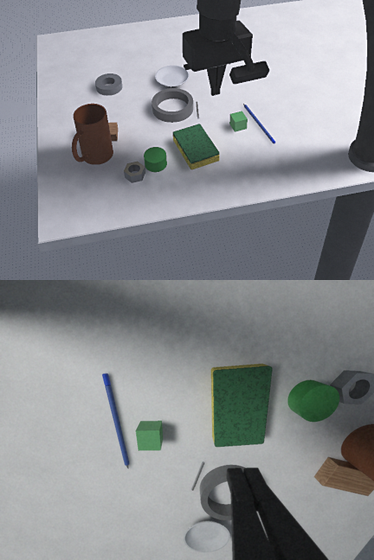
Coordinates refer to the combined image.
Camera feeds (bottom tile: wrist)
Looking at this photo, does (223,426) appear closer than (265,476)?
Yes

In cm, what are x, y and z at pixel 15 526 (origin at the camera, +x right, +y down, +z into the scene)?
(-32.1, 19.9, 35.0)

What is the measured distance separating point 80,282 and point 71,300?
0.021m

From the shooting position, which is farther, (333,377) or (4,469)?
(4,469)

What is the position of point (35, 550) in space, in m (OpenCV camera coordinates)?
(-0.307, 0.265, 0.379)

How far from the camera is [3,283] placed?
7.76 inches

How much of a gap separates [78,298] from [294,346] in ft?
0.830

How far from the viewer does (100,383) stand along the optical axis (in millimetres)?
242

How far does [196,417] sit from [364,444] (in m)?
0.231

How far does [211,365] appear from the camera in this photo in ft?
0.769

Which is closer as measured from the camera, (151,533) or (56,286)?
(56,286)

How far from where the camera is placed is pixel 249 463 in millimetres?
298

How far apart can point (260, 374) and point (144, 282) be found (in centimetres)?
16.0

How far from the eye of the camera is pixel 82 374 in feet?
0.778

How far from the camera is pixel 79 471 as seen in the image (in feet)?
0.981

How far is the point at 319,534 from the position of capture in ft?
1.223

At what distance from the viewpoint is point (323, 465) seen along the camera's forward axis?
29.8 centimetres
